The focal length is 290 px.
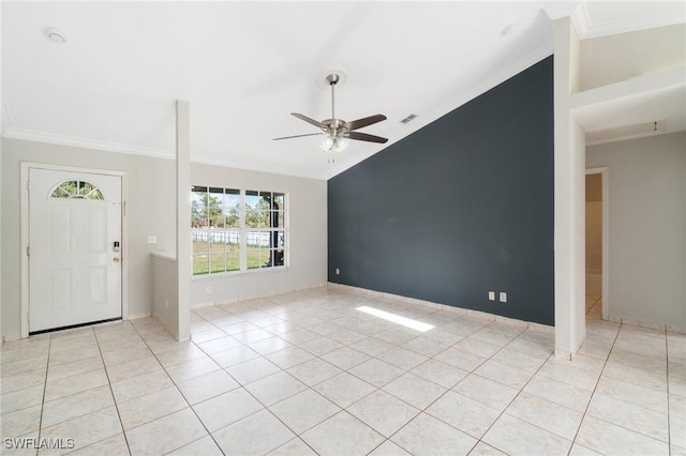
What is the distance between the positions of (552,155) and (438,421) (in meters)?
3.47

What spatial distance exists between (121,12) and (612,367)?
5.33 m

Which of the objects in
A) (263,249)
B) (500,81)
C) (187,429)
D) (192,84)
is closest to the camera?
(187,429)

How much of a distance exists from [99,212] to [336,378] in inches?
158

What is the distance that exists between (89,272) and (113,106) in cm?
231

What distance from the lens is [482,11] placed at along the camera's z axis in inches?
115

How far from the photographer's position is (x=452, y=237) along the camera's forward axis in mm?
4770

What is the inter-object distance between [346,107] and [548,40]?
254 centimetres

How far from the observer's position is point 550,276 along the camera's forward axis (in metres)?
3.80

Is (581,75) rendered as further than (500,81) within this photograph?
No

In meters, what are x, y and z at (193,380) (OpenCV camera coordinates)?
(-1.36, 1.39, 2.68)

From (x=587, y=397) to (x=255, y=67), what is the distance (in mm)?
4281

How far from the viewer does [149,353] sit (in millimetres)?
3236

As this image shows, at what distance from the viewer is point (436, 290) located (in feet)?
16.3

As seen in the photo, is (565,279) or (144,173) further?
(144,173)

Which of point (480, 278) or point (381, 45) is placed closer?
point (381, 45)

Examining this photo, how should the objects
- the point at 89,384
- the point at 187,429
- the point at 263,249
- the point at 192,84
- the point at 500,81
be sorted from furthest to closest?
the point at 263,249 → the point at 500,81 → the point at 192,84 → the point at 89,384 → the point at 187,429

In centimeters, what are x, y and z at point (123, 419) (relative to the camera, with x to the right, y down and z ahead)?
(-159, 139, 213)

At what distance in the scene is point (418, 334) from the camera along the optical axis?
12.5ft

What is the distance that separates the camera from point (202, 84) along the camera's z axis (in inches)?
128

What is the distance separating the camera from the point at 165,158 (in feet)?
15.5

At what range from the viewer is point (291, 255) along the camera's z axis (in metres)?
6.31

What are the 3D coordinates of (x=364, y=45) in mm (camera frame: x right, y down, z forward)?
(228, -1900, 3055)
